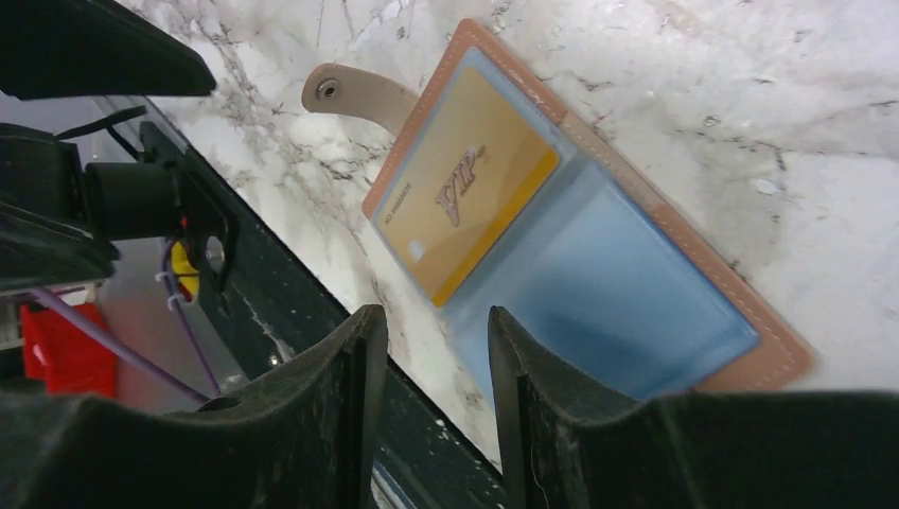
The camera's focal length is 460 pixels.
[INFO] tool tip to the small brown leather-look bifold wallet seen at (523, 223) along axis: 1.4 in.
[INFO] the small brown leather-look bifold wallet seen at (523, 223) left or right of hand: Right.
